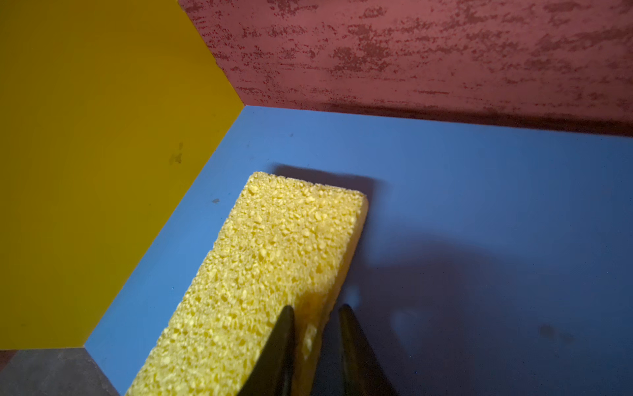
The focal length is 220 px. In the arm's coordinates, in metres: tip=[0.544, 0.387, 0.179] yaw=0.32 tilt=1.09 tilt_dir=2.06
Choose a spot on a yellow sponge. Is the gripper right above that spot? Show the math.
Yellow sponge: at (278, 260)
Going straight down, the gripper lands at: (309, 319)
Error right in the image ~ -0.015 m
Error up in the image ~ 0.024 m
Image right, in the arm's axes = (cos(yaw), sin(yaw)) = (cos(0.32), sin(0.32)) = (0.949, 0.315)
Image up, in the arm's axes = (-sin(yaw), cos(yaw)) = (-0.315, 0.949)
Move = error right * image right + error up * image up = -0.015 * (0.949, 0.315) + 0.024 * (-0.315, 0.949) = (-0.022, 0.018) m
Target = tip + move = (0.544, 0.387) + (-0.022, 0.018) = (0.522, 0.405) m
Distance to move = sqrt((-0.022)**2 + 0.018**2) = 0.028 m
Lined up (within 0.02 m)? 0.028 >= 0.02, so no
